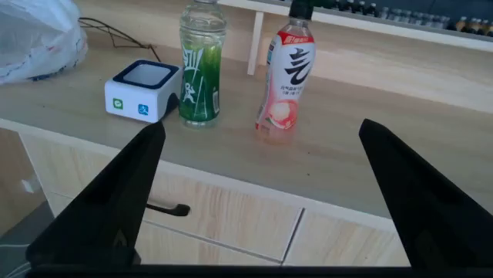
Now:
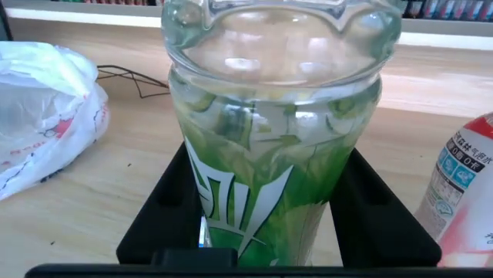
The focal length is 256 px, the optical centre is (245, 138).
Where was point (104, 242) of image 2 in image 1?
[79, 110]
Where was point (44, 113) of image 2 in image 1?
[32, 44]
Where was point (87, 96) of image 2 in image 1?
[71, 30]
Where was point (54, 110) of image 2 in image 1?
[41, 44]
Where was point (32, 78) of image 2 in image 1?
[27, 12]
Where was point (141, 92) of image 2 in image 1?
[115, 42]
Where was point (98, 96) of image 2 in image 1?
[80, 31]
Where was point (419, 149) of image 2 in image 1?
[309, 91]
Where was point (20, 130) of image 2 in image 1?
[13, 53]
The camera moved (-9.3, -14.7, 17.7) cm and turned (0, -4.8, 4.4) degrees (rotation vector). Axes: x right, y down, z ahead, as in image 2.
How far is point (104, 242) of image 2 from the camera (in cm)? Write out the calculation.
Same point in image 1: (79, 110)
Lens distortion: small
With the camera's turn undone = (79, 110) rotated by (0, 4.8, -4.4) degrees = (106, 123)
Parallax in y = 123 - 242 = -119 px
Pixels from centre = 123 - 138 = -15 px
Depth = (focal length * move down - pixels from centre * move ahead) / parallax = (256 * (-14.7) - (-15) * 17.7) / (-119) = (-3763.2 - (-265.5)) / (-119) = -3497.7 / (-119) = 29.4 cm
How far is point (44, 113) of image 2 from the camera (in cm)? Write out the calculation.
Same point in image 1: (32, 44)
Lens distortion: small
With the camera's turn undone = (32, 44) rotated by (0, 4.8, -4.4) degrees = (60, 65)
Parallax in y = 65 - 113 = -48 px
Pixels from centre = 65 - 138 = -73 px
Depth = (focal length * move down - pixels from centre * move ahead) / parallax = (256 * (-14.7) - (-73) * 17.7) / (-48) = (-3763.2 - (-1292.1)) / (-48) = -2471.1 / (-48) = 51.5 cm
